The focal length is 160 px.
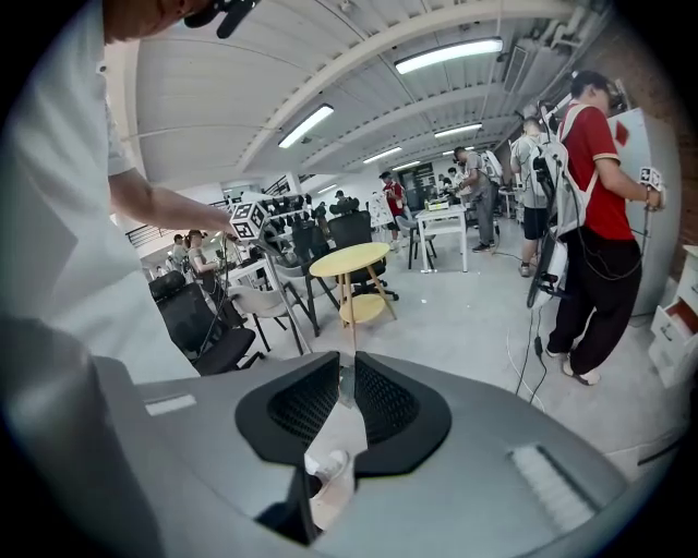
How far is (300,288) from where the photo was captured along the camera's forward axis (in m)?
1.38

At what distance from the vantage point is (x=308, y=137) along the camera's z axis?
2323 mm

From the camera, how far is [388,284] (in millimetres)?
2110

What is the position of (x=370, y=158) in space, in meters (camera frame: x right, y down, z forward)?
(0.627, -3.324, 4.296)

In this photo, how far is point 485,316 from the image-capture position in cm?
109.7

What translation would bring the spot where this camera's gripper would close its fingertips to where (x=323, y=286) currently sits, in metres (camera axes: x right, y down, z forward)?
(-0.212, 0.072, 1.297)

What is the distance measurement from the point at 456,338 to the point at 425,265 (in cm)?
118.0

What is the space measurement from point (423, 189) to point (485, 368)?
5515 mm

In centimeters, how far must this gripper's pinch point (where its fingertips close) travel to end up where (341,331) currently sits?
149.7

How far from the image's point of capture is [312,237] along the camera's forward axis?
2.75 m

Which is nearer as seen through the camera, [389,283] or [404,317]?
[404,317]

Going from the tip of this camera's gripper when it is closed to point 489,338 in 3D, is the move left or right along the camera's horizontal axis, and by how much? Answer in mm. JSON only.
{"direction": "right", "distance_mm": 993}

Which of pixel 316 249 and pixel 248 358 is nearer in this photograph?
pixel 248 358

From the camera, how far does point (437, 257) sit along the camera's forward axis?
2447 mm

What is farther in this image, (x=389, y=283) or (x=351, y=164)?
(x=351, y=164)

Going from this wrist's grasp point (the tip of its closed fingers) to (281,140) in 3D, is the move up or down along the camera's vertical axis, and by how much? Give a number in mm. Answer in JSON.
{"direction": "up", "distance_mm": 2179}

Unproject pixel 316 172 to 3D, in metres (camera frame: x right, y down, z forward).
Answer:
(-0.967, -2.983, 4.516)

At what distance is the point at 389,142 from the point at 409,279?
14.454ft

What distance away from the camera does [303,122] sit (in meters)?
1.82

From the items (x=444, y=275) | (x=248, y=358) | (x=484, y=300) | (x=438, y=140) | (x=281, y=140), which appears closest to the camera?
(x=484, y=300)

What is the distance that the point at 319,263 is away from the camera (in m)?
1.27

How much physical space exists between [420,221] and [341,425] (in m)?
2.06

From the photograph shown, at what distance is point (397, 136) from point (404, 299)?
15.025ft

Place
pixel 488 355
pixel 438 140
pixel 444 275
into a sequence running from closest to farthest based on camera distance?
pixel 488 355
pixel 444 275
pixel 438 140

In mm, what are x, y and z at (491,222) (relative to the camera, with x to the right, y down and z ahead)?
(2130, -728, 1973)

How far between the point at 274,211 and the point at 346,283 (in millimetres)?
2976

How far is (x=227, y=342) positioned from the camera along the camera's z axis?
1.01 metres
